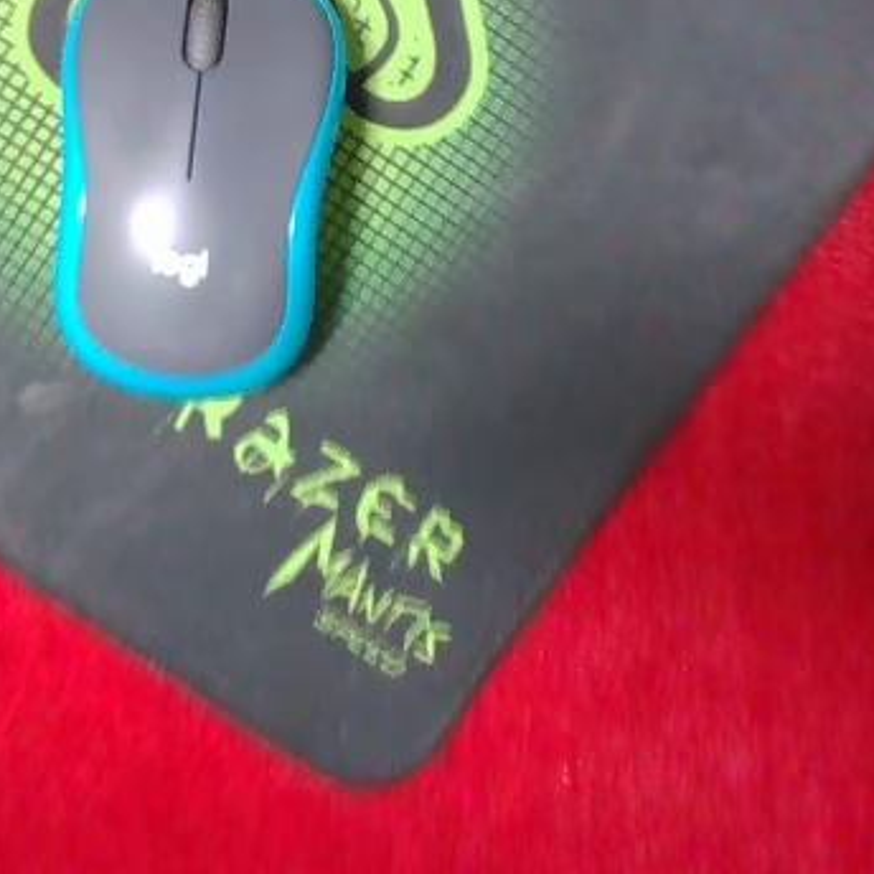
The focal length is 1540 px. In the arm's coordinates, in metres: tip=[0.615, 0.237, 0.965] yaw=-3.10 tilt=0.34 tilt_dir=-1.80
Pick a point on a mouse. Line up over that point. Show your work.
Mouse: pixel (204, 54)
Where the gripper would land: (212, 349)
Offset right in the image ≈ -0.001 m
Offset up in the image ≈ 0.059 m
Image right, in the arm's axes = (cos(yaw), sin(yaw)) = (cos(-3.10), sin(-3.10)) = (-0.999, -0.042)
Image up, in the arm's axes = (-sin(yaw), cos(yaw)) = (0.042, -0.999)
Move = offset right · image right + offset up · image up = -0.001 · (-0.999, -0.042) + 0.059 · (0.042, -0.999) = (0.003, -0.059) m
Target = tip + move = (0.615, 0.237) + (0.003, -0.059) = (0.618, 0.178) m
Distance to move = √(0.003² + (-0.059)²) = 0.059 m
Lined up before moving (within 0.02 m)? 0.059 ≥ 0.02, so no
